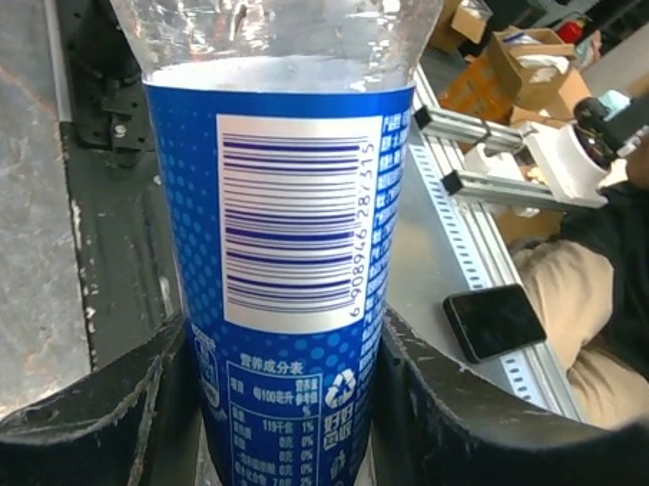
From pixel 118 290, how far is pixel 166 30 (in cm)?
36.7

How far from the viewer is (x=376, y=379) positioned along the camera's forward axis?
0.118m

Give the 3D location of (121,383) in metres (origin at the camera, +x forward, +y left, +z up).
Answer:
(0.088, 0.032, -0.022)

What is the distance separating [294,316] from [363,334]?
0.054 feet

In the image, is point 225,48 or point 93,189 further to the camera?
point 93,189

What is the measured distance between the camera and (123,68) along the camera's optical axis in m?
0.485

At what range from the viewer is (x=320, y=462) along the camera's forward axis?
10.8 centimetres

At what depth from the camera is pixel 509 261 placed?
2.613ft

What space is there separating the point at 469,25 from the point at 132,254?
300.0cm

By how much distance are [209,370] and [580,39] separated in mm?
4658

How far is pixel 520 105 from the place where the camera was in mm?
2508

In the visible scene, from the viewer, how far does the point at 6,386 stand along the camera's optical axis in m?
0.341

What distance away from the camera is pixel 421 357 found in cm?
10.2

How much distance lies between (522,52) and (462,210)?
6.349 ft

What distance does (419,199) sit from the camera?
730mm

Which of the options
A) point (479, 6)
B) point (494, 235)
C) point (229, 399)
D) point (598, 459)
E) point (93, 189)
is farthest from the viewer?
point (479, 6)

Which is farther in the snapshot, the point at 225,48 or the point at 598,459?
the point at 225,48

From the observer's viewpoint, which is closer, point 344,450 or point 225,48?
point 225,48

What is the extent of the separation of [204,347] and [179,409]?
0.014 metres

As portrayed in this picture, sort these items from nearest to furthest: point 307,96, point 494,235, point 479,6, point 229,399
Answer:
point 307,96, point 229,399, point 494,235, point 479,6

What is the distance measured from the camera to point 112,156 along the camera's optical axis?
47.3 cm

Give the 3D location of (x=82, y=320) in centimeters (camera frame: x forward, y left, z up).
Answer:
(39.1, 17.3, -5.5)

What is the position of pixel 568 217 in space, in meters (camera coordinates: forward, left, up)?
(1.044, -0.443, 0.047)
